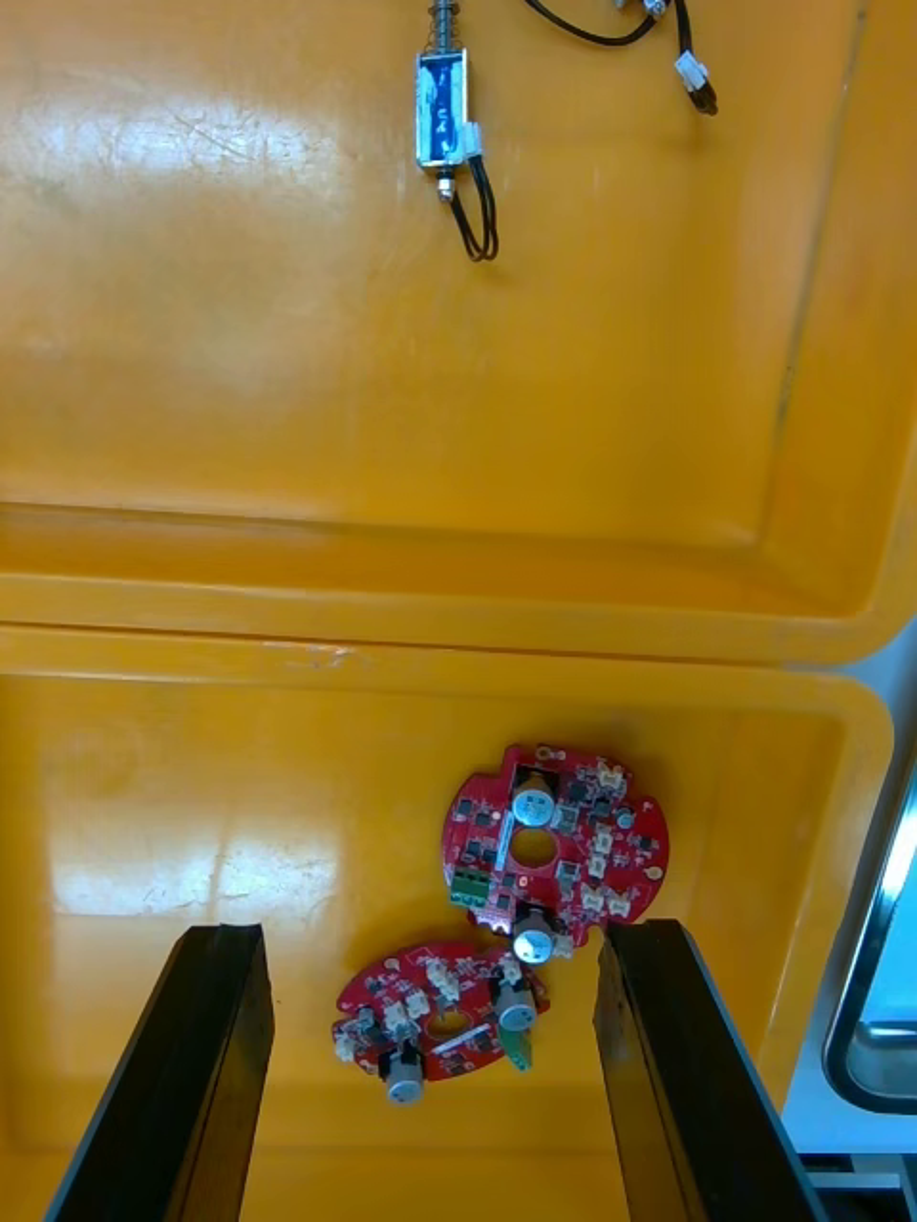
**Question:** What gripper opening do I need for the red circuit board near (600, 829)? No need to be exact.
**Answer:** Probably around 9 cm.

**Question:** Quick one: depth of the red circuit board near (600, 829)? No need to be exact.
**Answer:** The red circuit board near (600, 829) sits about 30 cm away.

